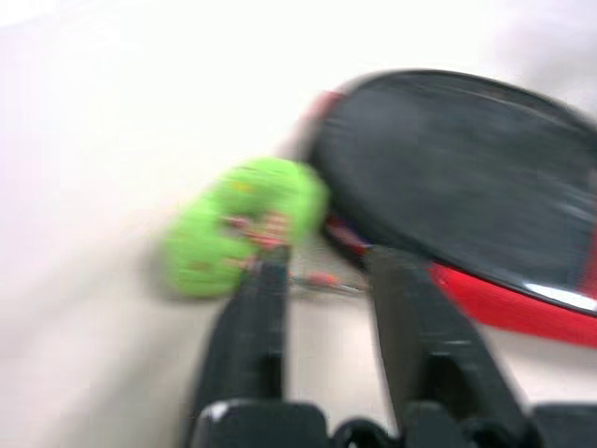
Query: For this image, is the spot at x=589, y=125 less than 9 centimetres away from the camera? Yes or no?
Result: no
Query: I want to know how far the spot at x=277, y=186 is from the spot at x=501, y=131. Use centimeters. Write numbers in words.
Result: fifteen centimetres
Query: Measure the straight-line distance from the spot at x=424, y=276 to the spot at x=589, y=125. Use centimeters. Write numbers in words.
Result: twenty-two centimetres
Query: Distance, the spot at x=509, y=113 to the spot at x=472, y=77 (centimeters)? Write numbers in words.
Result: four centimetres
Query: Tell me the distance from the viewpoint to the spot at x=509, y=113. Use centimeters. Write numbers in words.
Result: twenty-three centimetres
